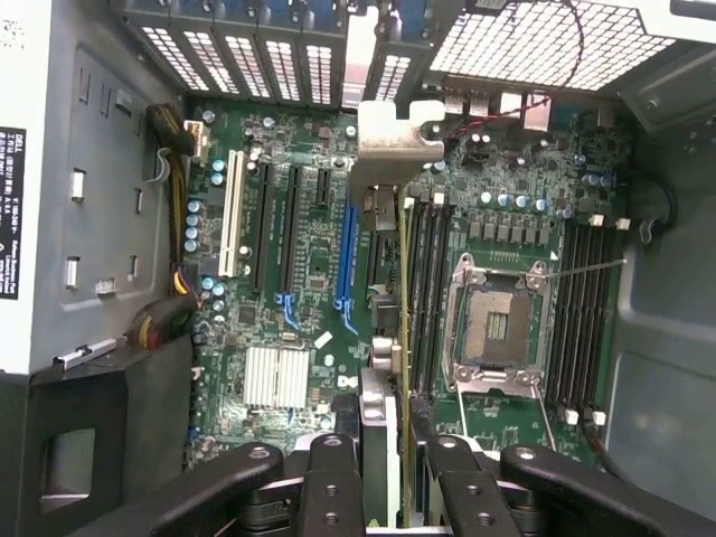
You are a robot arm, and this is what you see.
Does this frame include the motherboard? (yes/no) yes
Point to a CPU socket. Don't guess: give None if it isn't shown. (x=497, y=326)
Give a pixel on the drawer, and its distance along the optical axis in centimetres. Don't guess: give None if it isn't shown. None
